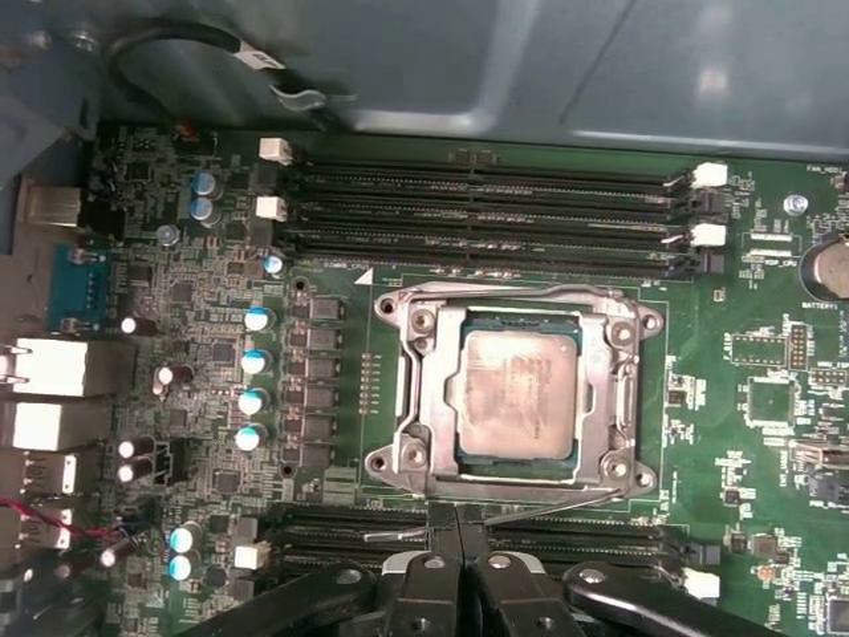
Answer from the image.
Query: Is the pale silvery-grey square cpu over 0.8 inches across?
Result: Yes
Query: If the green motherboard at pixel (744,372) marks the destination, how far should the pale silvery-grey square cpu at pixel (511,394) travel left/right, up/down and forward/back as the camera sees it?
Result: Right 3.4 inches, up 0.3 inches and forward 0.3 inches
